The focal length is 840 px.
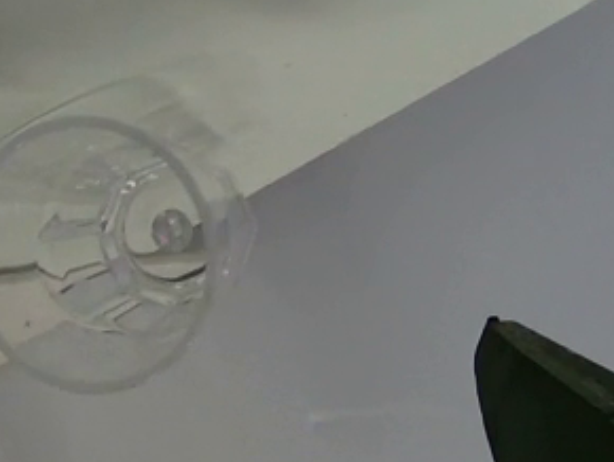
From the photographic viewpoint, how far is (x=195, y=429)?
453 mm

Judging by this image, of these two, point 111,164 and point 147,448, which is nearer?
point 111,164

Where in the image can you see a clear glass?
[106, 251]

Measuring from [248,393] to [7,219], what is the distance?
0.225 metres

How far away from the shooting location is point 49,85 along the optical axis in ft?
0.558

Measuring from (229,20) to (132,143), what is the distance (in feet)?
0.201

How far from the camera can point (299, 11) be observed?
0.189m

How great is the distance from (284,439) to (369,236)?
0.116 m

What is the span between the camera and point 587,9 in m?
0.341

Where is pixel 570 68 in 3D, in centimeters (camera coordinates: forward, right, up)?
(34.8, 10.6, 6.6)

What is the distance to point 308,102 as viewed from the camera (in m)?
0.258

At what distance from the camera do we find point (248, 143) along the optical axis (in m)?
0.275

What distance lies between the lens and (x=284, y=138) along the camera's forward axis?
287 millimetres

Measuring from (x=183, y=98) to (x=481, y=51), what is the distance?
0.120 metres

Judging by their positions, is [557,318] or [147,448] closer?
[557,318]

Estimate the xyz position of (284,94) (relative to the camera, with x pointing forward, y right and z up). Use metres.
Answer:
(0.241, -0.007, 0.039)

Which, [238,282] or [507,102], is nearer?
[507,102]

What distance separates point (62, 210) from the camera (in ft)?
0.810
